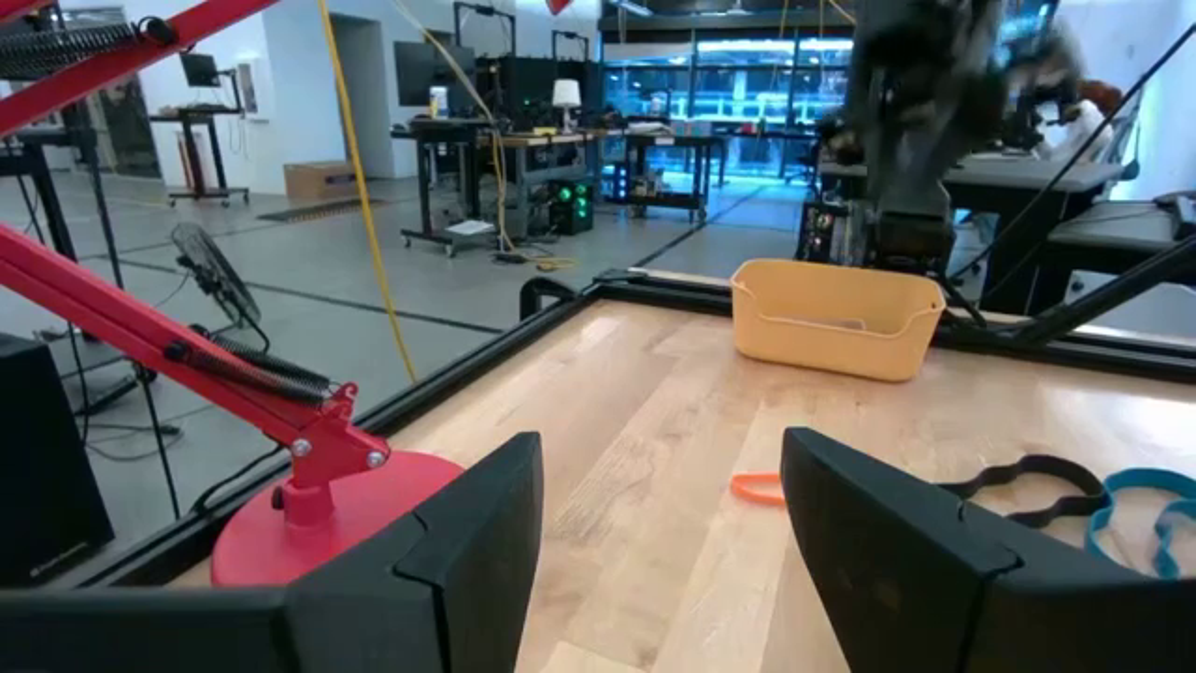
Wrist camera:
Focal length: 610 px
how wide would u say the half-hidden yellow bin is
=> 7.3 inches
